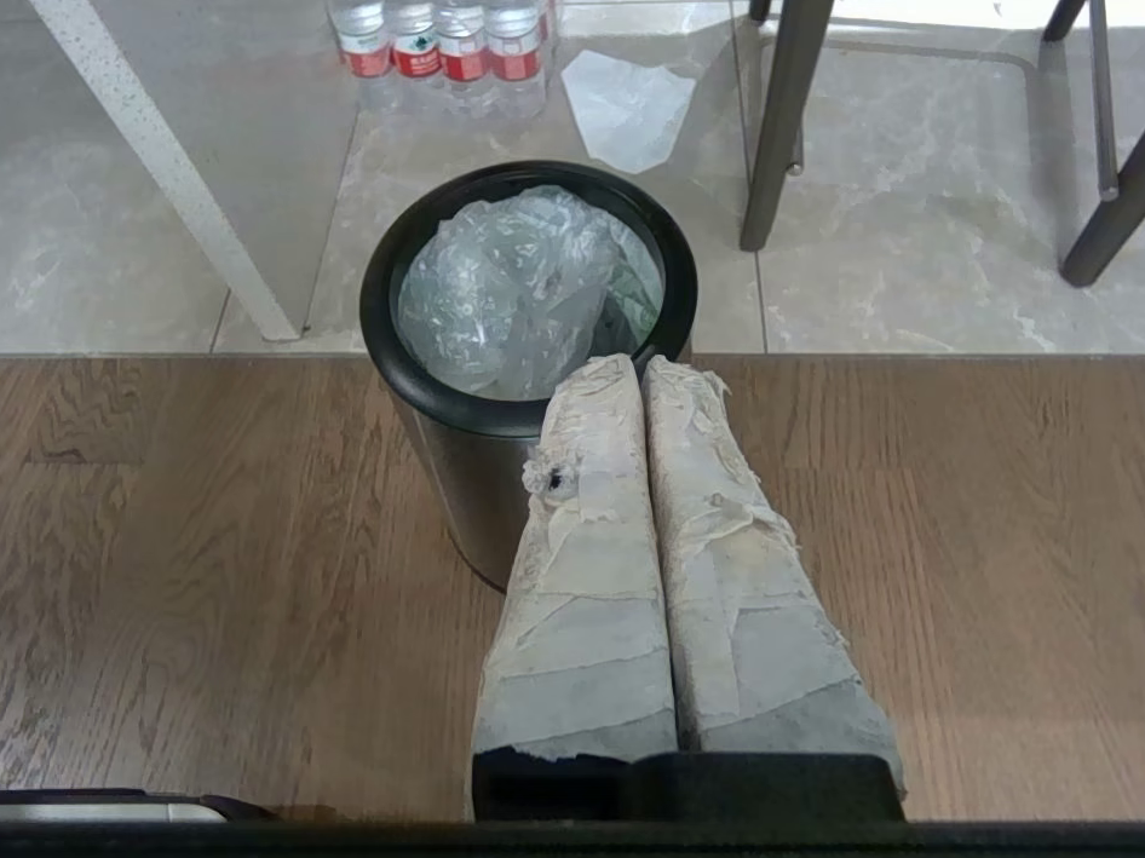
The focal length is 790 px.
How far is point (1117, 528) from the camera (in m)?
0.73
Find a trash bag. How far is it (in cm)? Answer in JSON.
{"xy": [533, 294], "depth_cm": 48.2}
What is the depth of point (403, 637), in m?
0.72
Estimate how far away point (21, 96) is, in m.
1.13
